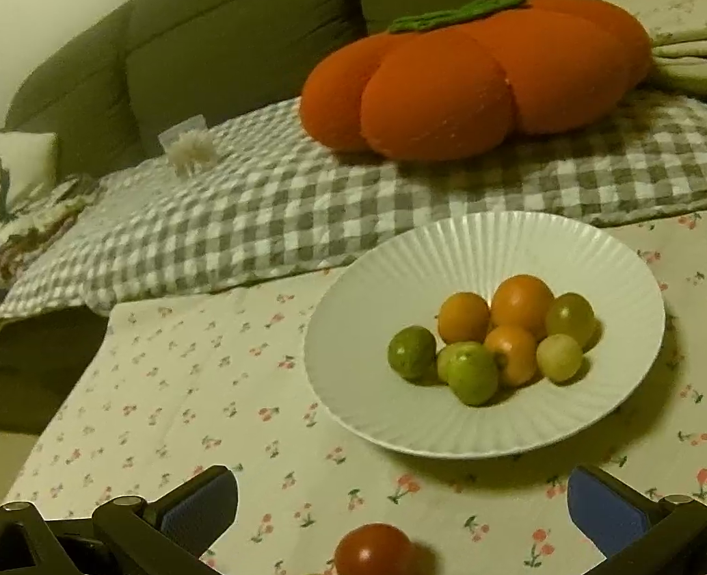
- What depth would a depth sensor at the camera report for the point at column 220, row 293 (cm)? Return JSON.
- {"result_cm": 51.4}
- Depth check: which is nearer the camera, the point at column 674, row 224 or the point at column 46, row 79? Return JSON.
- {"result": "point at column 674, row 224"}
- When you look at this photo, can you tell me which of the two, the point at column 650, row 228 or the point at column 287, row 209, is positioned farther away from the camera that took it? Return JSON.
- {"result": "point at column 287, row 209"}
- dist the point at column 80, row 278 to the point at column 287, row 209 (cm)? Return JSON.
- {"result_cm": 34.2}
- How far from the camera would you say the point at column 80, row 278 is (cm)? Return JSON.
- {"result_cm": 62.5}
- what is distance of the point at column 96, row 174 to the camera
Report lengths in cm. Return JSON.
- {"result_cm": 114.7}
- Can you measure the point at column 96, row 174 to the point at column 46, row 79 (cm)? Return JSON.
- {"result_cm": 39.7}
